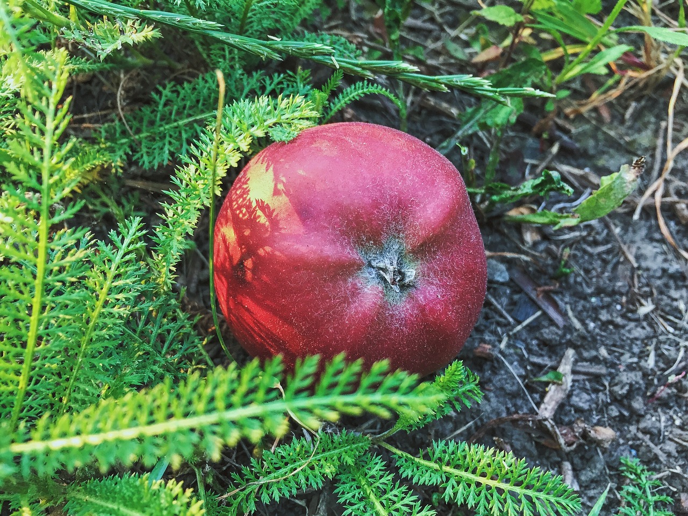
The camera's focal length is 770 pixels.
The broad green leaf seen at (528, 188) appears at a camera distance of 10.1 inches.
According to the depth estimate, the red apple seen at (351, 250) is 8.0 inches from the camera.
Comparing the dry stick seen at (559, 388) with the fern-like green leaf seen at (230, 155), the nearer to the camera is the fern-like green leaf.
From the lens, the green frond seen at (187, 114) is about 9.7 inches away.
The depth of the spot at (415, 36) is 11.9 inches.
